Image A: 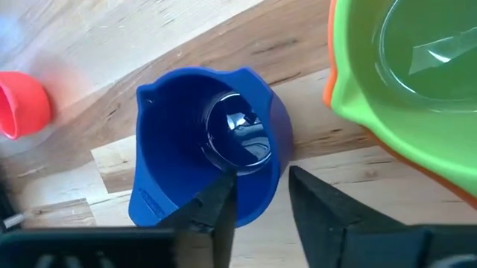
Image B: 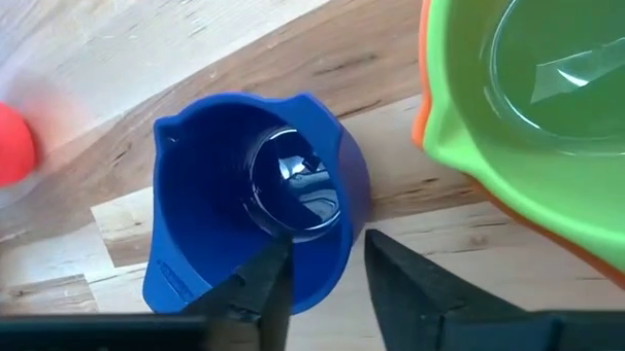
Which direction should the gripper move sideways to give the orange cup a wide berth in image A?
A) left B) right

B

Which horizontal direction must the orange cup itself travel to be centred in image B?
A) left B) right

B

